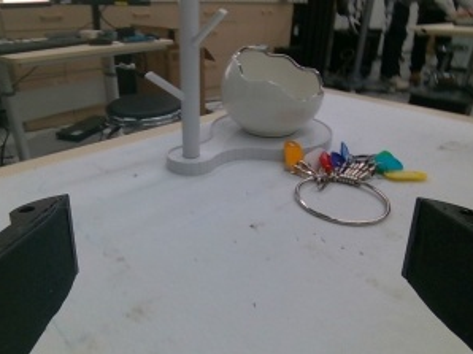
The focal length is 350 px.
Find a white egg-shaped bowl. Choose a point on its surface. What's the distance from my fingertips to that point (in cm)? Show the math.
Where the fingertips would meet: pixel (236, 209), depth ≈ 11.2 cm
White egg-shaped bowl: pixel (270, 88), depth ≈ 39.7 cm
Ahead = object depth − fingertip depth = 39.7 − 11.2 = 28.5 cm
Right of the fingertips ≈ 6.7 cm
Down from the fingertips ≈ -12.4 cm
Total distance = √(ahead² + right² + down²) = √(28.5² + 6.7² + (-12.4)²) = 31.8 cm
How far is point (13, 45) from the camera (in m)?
1.366
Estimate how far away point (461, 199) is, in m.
0.337
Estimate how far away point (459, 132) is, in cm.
52.2
